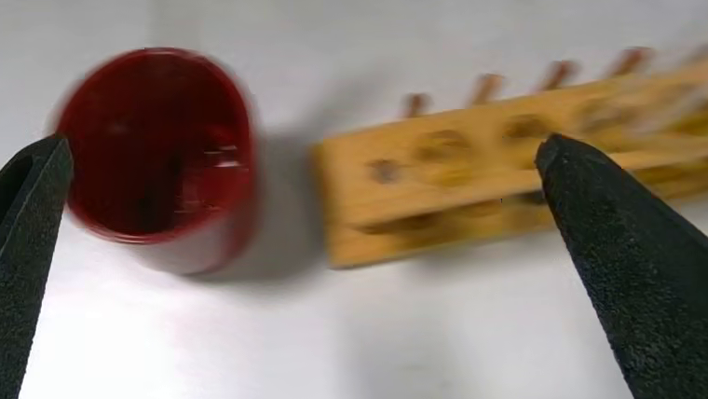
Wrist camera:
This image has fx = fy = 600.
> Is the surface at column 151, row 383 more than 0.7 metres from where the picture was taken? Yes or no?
no
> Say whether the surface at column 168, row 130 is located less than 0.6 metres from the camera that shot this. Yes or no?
yes
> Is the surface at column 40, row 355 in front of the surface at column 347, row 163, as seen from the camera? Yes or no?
no
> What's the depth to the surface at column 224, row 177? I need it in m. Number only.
0.302
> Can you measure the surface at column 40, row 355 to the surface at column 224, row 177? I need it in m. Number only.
0.127
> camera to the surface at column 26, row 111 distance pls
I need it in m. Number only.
0.318
